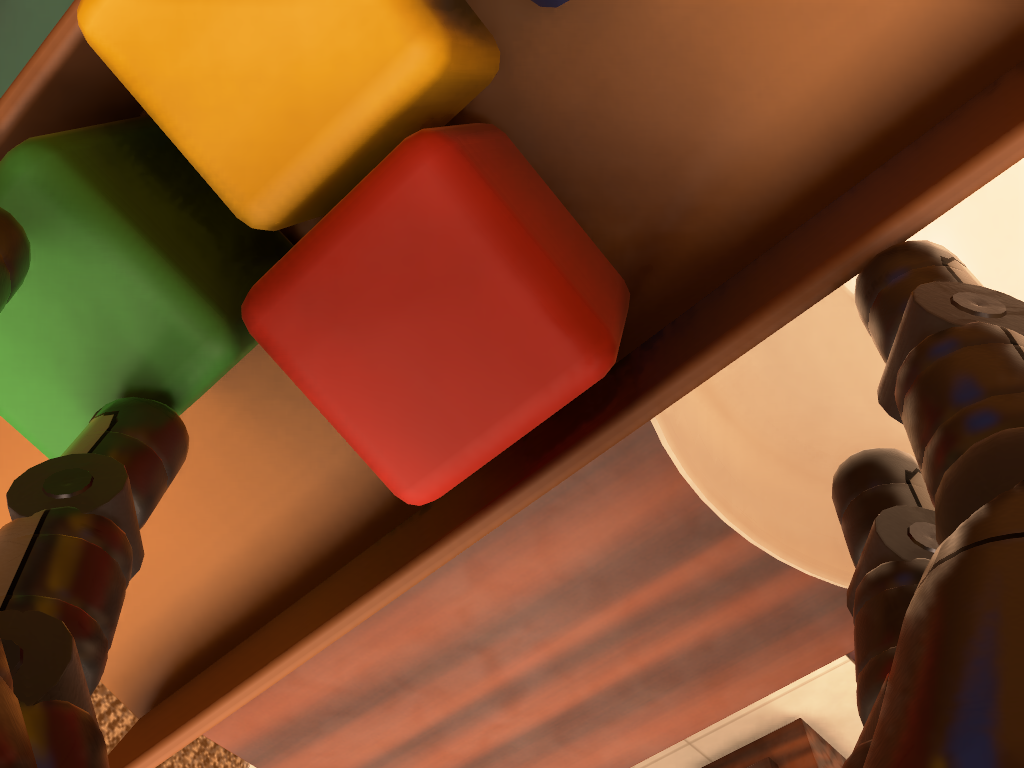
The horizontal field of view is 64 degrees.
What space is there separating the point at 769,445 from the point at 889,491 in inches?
6.66

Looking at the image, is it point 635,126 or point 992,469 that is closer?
point 992,469

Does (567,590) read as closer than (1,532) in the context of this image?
No

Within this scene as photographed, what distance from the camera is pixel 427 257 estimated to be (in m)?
0.130

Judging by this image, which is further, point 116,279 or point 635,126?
point 635,126

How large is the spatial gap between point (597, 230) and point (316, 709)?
0.359m

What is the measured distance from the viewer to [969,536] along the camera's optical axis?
0.228ft

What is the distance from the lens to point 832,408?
314 millimetres

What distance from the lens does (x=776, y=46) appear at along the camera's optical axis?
6.13 inches

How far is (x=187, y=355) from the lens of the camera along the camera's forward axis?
0.143m

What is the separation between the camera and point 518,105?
16.8 centimetres

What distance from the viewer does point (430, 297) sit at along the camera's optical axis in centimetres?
13.2

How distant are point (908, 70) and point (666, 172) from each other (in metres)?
0.047

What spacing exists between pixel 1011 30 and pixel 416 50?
108 mm

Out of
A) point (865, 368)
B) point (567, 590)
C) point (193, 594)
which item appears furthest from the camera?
point (567, 590)

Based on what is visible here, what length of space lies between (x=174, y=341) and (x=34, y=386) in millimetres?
30

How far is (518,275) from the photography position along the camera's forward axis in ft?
0.421

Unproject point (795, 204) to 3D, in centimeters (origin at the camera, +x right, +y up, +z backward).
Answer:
(5.6, 3.6, -16.4)

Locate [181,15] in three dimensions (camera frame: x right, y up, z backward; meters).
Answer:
(-0.051, 0.057, -0.127)

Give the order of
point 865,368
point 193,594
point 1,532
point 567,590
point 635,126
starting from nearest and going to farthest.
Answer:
1. point 1,532
2. point 635,126
3. point 193,594
4. point 865,368
5. point 567,590

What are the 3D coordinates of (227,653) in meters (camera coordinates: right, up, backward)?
(-0.079, -0.075, -0.229)

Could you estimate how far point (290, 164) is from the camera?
5.17 inches
